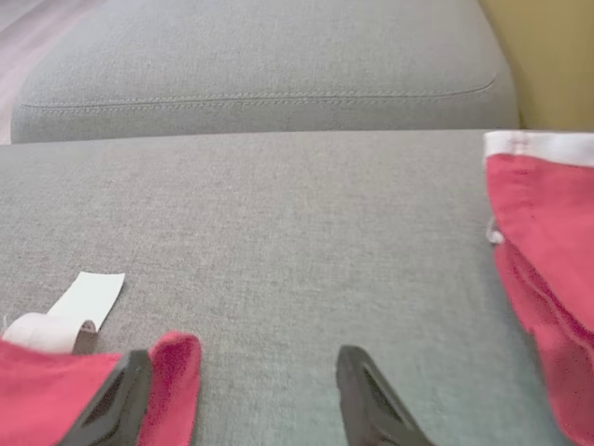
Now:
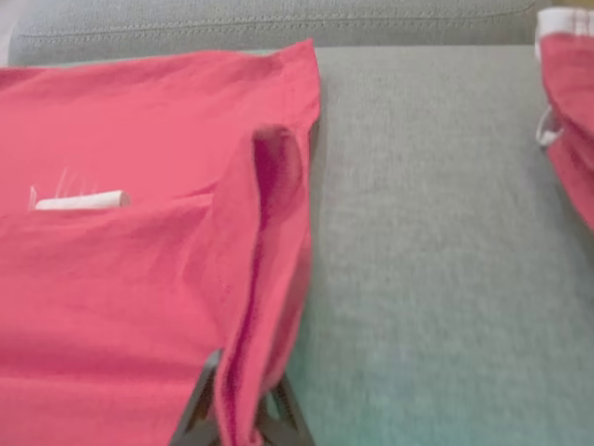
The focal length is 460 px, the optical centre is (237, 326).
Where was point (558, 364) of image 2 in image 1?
[502, 445]
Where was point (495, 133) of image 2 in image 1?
[453, 229]
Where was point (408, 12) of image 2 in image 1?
[380, 90]
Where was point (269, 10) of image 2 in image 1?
[255, 88]
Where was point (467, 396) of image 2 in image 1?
out of view
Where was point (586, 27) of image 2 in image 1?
[524, 148]
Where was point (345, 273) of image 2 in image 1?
[327, 364]
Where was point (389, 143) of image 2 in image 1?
[363, 239]
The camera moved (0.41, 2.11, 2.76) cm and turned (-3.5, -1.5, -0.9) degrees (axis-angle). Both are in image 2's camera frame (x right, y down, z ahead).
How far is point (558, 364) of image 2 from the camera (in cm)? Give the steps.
Same point in image 1: (502, 445)
Lens distortion: small
Corrected for the turn = (502, 445) rotated by (3.5, 1.5, 0.9) degrees = (513, 421)
Shift in y = 421 - 364 = 57 px
Pixels from centre = 421 - 326 = 95 px
Depth = (focal length * move down - pixels from centre * move ahead) / shift = (460 * 2.11 - 95 * 2.76) / 57 = (970.6 - 262.2) / 57 = 708.4 / 57 = 12.4 cm
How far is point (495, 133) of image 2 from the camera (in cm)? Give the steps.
Same point in image 1: (453, 229)
Lens distortion: small
Corrected for the turn = (453, 229) rotated by (3.5, 1.5, 0.9) degrees = (473, 201)
Shift in y = 201 - 133 = 68 px
Pixels from centre = 201 - 326 = -125 px
Depth = (focal length * move down - pixels from centre * move ahead) / shift = (460 * 2.11 - (-125) * 2.76) / 68 = (970.6 - (-345)) / 68 = 1315.6 / 68 = 19.3 cm
